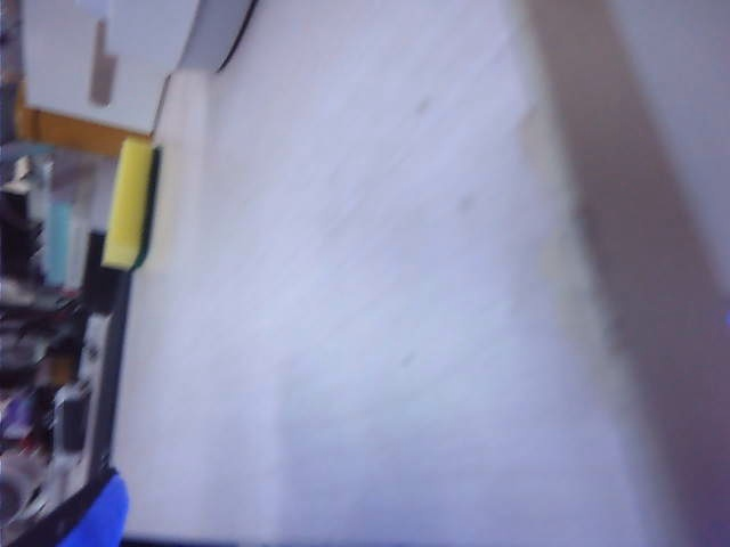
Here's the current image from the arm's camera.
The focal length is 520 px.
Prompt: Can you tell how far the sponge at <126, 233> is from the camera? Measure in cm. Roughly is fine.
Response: Estimated at 45 cm.

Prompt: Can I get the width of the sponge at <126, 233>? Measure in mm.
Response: 31 mm

